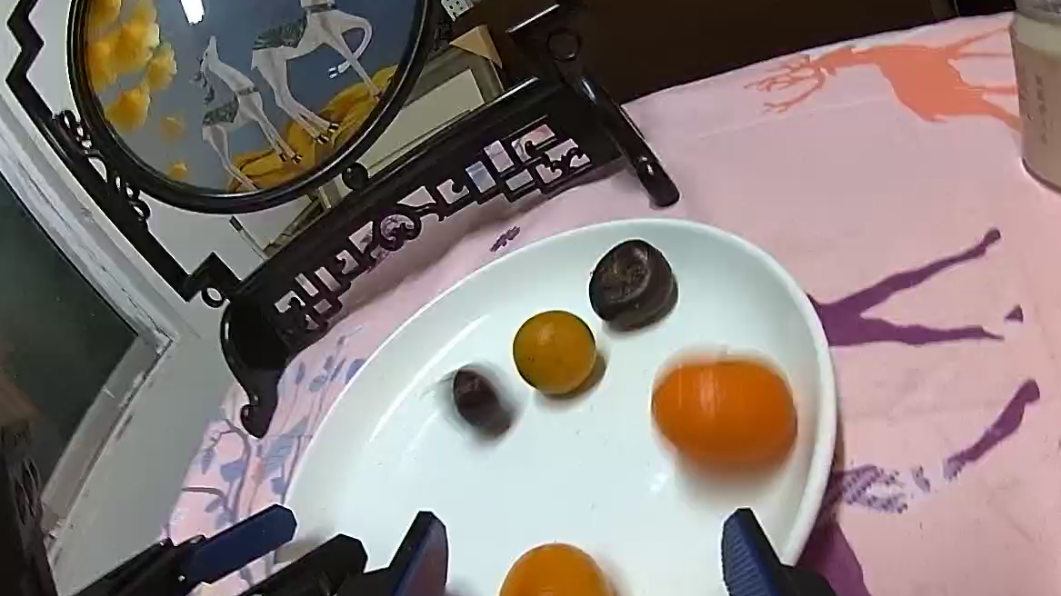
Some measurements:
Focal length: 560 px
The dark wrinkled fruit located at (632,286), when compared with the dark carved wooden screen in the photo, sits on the right.
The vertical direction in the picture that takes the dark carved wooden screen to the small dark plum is down.
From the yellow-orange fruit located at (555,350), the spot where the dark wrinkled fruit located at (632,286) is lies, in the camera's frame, 33 mm to the right, 29 mm up and 11 mm forward.
